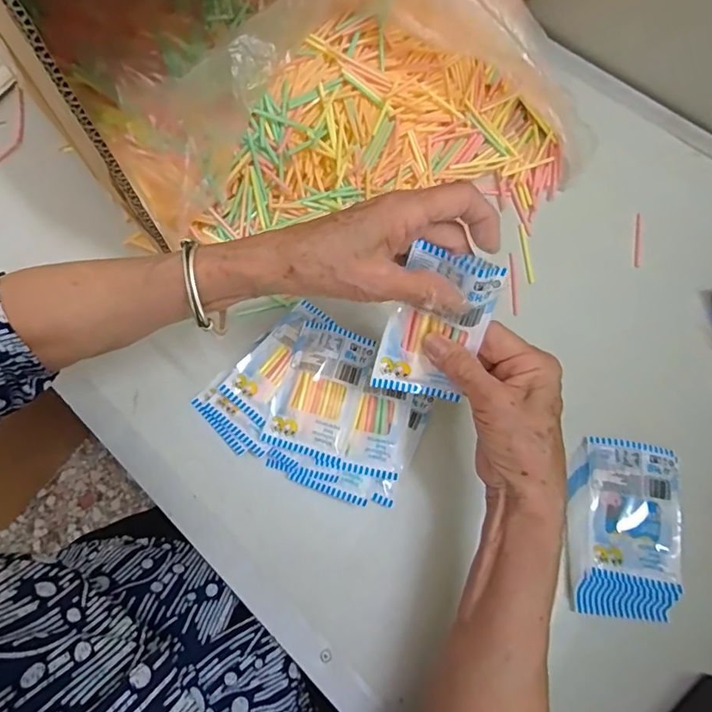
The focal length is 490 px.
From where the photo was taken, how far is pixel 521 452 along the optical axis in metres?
0.286

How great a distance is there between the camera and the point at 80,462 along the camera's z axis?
0.993m

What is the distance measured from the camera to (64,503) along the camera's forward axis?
38.00 inches

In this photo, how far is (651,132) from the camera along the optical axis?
538 mm

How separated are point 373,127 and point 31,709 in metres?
0.489

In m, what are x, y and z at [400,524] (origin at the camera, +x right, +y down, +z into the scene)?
(0.035, 0.133, 0.390)

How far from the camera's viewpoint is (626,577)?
37.0cm

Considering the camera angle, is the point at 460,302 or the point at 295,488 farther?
the point at 295,488

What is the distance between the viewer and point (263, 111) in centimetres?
42.3

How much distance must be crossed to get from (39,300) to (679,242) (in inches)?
23.75

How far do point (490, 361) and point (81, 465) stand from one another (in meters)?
0.962

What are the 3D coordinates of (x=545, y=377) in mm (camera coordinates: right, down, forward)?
(113, 13, 300)

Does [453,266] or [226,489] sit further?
[226,489]

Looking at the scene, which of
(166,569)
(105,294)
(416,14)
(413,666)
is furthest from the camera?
(416,14)

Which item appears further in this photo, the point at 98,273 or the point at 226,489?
the point at 226,489

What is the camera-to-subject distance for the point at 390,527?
389 mm

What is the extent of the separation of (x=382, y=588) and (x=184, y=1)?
51.4cm

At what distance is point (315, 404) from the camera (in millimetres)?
383

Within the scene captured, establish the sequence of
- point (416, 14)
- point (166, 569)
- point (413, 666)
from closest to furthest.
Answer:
point (413, 666) < point (166, 569) < point (416, 14)

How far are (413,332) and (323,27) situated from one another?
1.103 ft

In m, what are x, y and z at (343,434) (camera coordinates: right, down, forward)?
(-0.010, 0.060, 0.375)

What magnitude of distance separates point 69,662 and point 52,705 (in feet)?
0.059

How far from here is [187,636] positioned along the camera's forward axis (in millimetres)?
353
